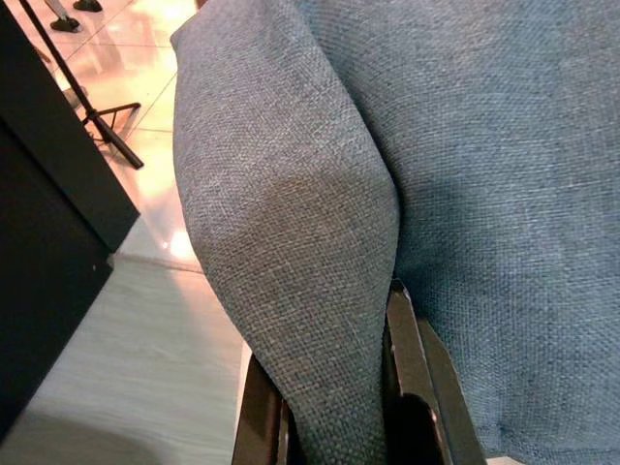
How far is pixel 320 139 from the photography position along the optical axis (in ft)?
0.275

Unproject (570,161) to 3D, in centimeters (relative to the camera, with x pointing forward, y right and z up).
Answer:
(8.0, 5.3, 1.4)

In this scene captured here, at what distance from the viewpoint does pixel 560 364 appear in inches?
3.25

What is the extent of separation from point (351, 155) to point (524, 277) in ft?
0.143

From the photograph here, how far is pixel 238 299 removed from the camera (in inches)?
2.74

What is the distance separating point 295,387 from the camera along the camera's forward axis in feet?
0.209

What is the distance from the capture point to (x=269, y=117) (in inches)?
3.56

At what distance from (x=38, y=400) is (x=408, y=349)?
1062mm

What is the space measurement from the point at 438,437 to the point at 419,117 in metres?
0.060

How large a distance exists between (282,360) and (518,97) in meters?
0.070

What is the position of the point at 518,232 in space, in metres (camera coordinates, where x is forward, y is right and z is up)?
(0.080, 0.042, 0.000)

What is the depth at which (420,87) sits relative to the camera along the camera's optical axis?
83 mm

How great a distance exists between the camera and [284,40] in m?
0.098

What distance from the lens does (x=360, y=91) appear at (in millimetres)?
90

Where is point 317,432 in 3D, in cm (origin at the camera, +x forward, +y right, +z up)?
(6.3, 0.1, -3.2)

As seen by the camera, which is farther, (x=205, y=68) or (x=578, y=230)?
(x=205, y=68)

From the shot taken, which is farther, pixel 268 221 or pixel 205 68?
pixel 205 68

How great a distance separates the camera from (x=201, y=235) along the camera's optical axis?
8.2cm

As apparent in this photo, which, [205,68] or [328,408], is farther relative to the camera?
[205,68]

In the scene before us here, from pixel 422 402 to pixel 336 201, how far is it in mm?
38

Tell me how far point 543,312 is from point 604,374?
0.019 metres
